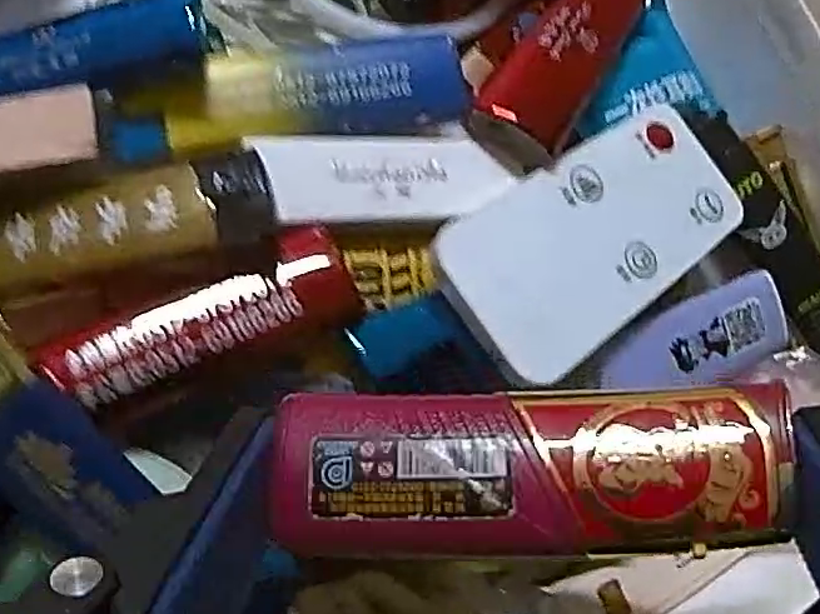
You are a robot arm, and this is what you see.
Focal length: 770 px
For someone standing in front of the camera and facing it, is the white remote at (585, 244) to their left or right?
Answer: left
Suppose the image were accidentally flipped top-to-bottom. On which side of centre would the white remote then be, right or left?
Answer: right
